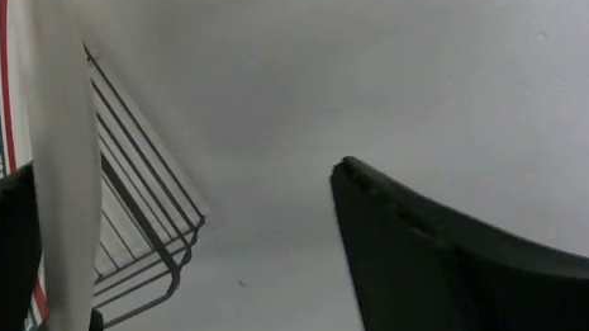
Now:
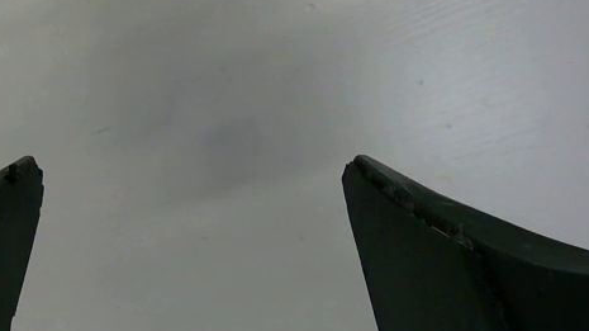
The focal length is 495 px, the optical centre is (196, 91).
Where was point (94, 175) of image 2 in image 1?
[321, 146]
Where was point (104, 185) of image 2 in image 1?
[327, 155]
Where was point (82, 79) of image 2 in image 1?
[329, 69]
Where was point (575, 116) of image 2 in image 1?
out of view
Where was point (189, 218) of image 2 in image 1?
hidden
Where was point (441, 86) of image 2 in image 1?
out of view
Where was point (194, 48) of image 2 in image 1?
[429, 58]
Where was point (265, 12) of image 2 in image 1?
[500, 36]
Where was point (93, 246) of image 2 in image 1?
[306, 202]
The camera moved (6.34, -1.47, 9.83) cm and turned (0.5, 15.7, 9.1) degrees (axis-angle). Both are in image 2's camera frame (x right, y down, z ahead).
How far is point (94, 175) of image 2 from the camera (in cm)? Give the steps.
Same point in image 1: (321, 146)
Lens distortion: small
With the camera's turn undone = (321, 146) rotated by (-0.5, -15.7, -9.1) degrees = (191, 139)
Parallax in x = 191 - 94 = 97 px
Pixels from centre = 191 - 196 = -5 px
Depth = (focal length · move right - pixels from centre · move ahead) / parallax = (495 · 6.34 - (-5) · 9.83) / 97 = (3138.3 - (-49.15)) / 97 = 3187.45 / 97 = 32.9 cm
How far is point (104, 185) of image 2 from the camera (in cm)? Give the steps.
Same point in image 1: (327, 155)
Lens distortion: small
With the camera's turn undone = (327, 155) rotated by (-0.5, -15.7, -9.1) degrees = (197, 147)
Parallax in x = 197 - 104 = 93 px
Pixels from centre = 197 - 196 = 1 px
Depth = (focal length · move right - pixels from centre · move ahead) / parallax = (495 · 6.34 - 1 · 9.83) / 93 = (3138.3 - 9.83) / 93 = 3128.47 / 93 = 33.6 cm
